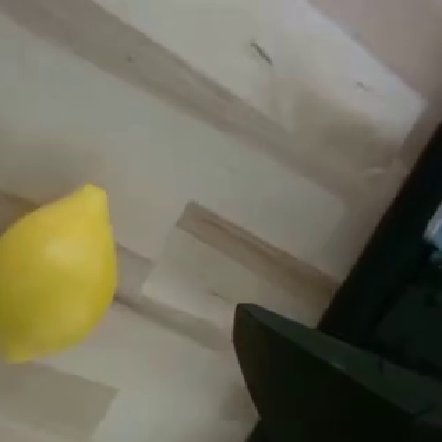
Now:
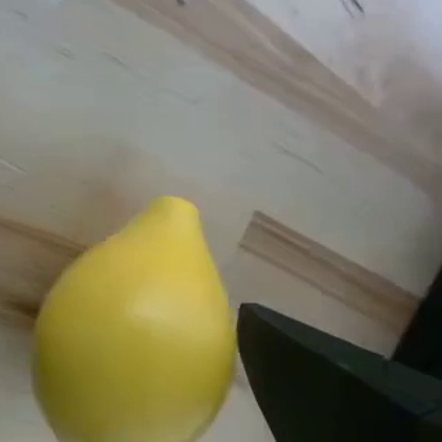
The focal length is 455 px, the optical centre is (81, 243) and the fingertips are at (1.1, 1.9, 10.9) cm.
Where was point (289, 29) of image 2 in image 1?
[213, 76]
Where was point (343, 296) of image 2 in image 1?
[270, 274]
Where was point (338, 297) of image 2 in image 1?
[265, 274]
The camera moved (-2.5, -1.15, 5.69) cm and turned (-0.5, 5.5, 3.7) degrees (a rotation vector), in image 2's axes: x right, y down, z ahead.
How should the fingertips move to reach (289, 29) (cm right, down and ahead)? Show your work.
Same point in image 1: (213, 76)
Lens distortion: small
Corrected for the turn = (213, 76) rotated by (0.5, -5.5, -3.7) degrees = (156, 69)
Shift in x = 156 - 289 = -133 px
Pixels from centre = 156 - 81 = 75 px
Depth = (focal length * move right - pixels from centre * move ahead) / shift = (455 * (-2.5) - 75 * 5.69) / (-133) = (-1137.5 - 426.75) / (-133) = -1564.25 / (-133) = 11.8 cm
Right of the camera = (x - centre x) * depth / focal length = (289 - 81) * 11.8 / 455 = 5.4 cm
Down from the camera = (y - centre y) * depth / focal length = (29 - 243) * 11.8 / 455 = -5.5 cm
Offset = (right, down, depth) - fingertips = (5.4, -5.5, 11.8) - (1.1, 1.9, 10.9) = (4.3, -7.4, 0.9) cm
Would closing now pinch that exact spot? no
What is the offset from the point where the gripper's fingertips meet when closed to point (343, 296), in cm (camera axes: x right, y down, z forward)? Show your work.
Same point in image 1: (270, 274)
Lens distortion: small
Corrected for the turn = (270, 274) rotated by (0.5, -5.5, -3.7) degrees = (222, 259)
Shift in x = 222 - 343 = -121 px
Pixels from centre = 222 - 81 = 141 px
Depth = (focal length * move right - pixels from centre * move ahead) / shift = (455 * (-2.5) - 141 * 5.69) / (-121) = (-1137.5 - 802.29) / (-121) = -1939.79 / (-121) = 16.0 cm
Right of the camera = (x - centre x) * depth / focal length = (343 - 81) * 16.0 / 455 = 9.2 cm
Down from the camera = (y - centre y) * depth / focal length = (296 - 243) * 16.0 / 455 = 1.9 cm
Offset = (right, down, depth) - fingertips = (9.2, 1.9, 16.0) - (1.1, 1.9, 10.9) = (8.1, 0.0, 5.1) cm
Would closing now pinch that exact spot? no
